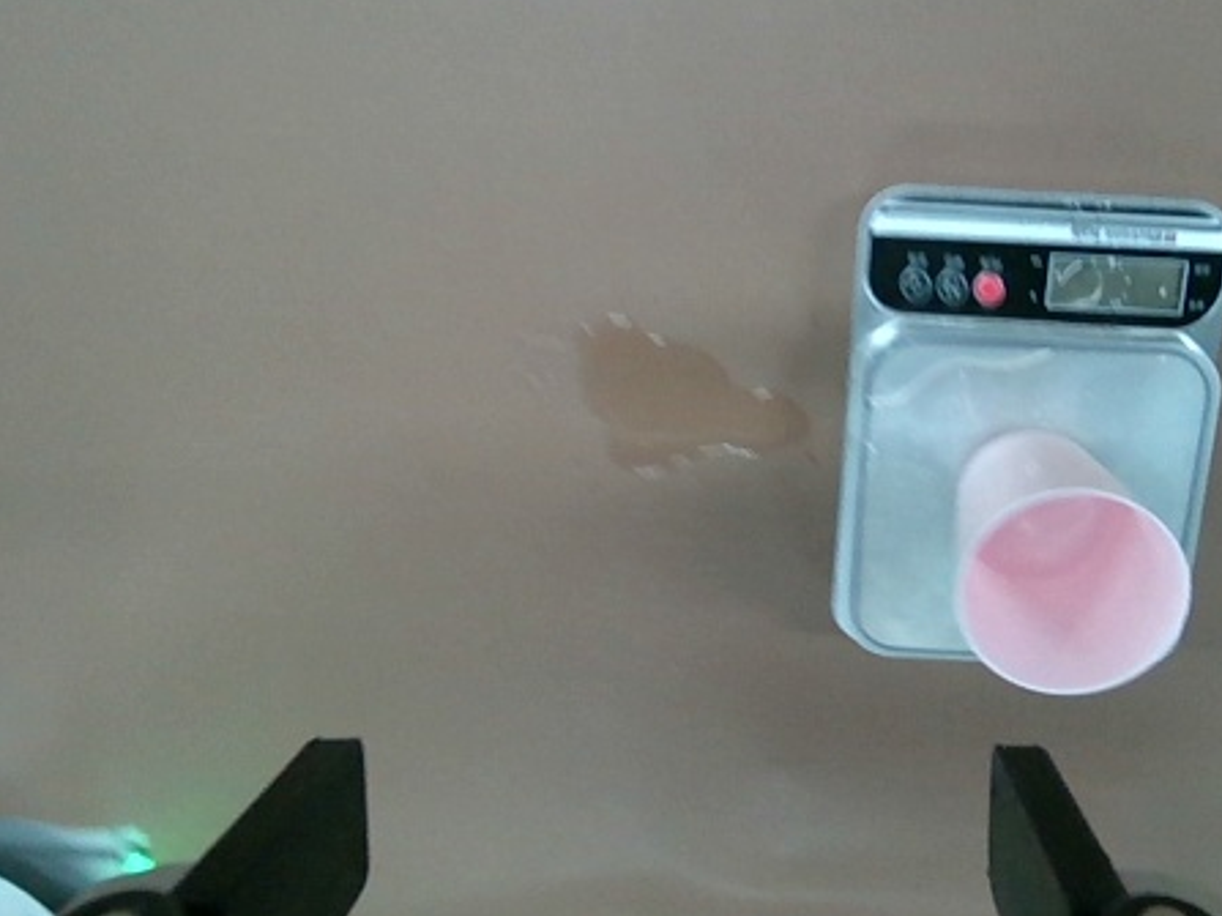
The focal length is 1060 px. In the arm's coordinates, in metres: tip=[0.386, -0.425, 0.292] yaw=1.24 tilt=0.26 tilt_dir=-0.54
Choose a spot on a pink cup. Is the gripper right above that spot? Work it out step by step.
Pink cup: at (1073, 600)
Where the gripper would land: (761, 275)
Gap right in the image ~ 0.110 m
Gap up in the image ~ -0.085 m
Image right, in the arm's axes = (cos(yaw), sin(yaw)) = (cos(1.24), sin(1.24)) = (0.325, 0.946)
Image up, in the arm's axes = (-sin(yaw), cos(yaw)) = (-0.946, 0.325)
Move = gap right * image right + gap up * image up = 0.110 * (0.325, 0.946) + (-0.085) * (-0.946, 0.325) = (0.116, 0.076) m
New position = tip + move = (0.386, -0.425) + (0.116, 0.076) = (0.502, -0.349) m
Length of the move = sqrt(0.116**2 + 0.076**2) = 0.139 m
Lined up (within 0.02 m)? 0.139 >= 0.02, so no
